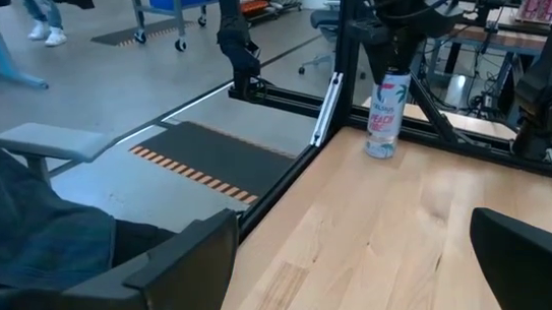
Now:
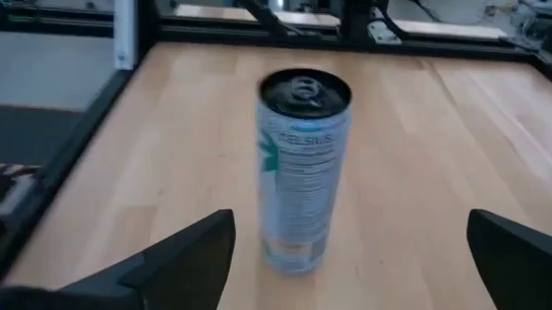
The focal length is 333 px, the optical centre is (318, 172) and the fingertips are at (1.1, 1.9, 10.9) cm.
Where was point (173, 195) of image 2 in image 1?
[321, 266]
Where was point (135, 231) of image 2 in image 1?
[287, 287]
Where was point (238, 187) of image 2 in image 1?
[373, 278]
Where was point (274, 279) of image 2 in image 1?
out of view
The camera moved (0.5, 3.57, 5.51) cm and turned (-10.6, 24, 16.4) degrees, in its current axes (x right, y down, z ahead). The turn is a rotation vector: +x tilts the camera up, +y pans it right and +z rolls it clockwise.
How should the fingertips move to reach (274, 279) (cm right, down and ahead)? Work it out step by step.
In image 1: out of view, so can't triangulate
Estimated depth ~ 26.8 cm
Right of the camera = (x - centre x) * depth / focal length = (274 - 318) * 26.8 / 333 = -3.5 cm
Down from the camera = (y - centre y) * depth / focal length = (279 - 172) * 26.8 / 333 = 8.6 cm
Offset = (right, down, depth) - fingertips = (-3.5, 8.6, 26.8) - (1.1, 1.9, 10.9) = (-4.6, 6.7, 15.9) cm
Between the fingers? no
